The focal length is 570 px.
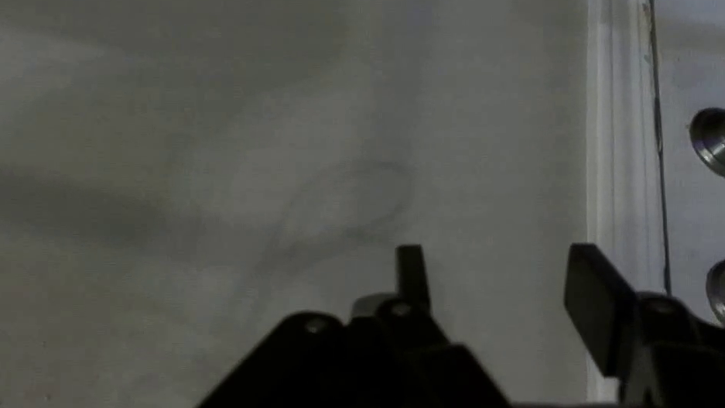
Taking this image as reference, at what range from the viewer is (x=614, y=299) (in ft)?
0.428

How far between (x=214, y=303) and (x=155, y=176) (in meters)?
0.089

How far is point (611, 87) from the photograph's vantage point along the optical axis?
435mm

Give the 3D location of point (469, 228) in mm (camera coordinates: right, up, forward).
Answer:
(73, -16, 381)

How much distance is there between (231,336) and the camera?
1.095 feet

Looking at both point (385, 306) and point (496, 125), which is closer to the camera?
point (385, 306)

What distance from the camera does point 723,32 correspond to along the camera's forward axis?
0.479m

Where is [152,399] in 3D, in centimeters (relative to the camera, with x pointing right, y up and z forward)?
(-11.5, -10.7, 31.4)

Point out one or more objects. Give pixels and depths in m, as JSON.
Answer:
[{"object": "bare wall", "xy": [179, 138], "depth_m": 0.375}]

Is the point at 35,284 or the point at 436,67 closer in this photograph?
the point at 35,284

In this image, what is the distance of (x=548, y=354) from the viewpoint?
0.355 metres

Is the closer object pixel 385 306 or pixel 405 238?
pixel 385 306

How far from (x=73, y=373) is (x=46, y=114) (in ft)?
0.527

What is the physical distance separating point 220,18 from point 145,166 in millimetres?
120

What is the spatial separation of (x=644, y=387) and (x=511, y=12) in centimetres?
40.0

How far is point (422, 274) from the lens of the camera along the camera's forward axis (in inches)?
5.80

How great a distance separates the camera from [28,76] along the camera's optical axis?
14.76 inches

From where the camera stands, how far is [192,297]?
0.340 meters
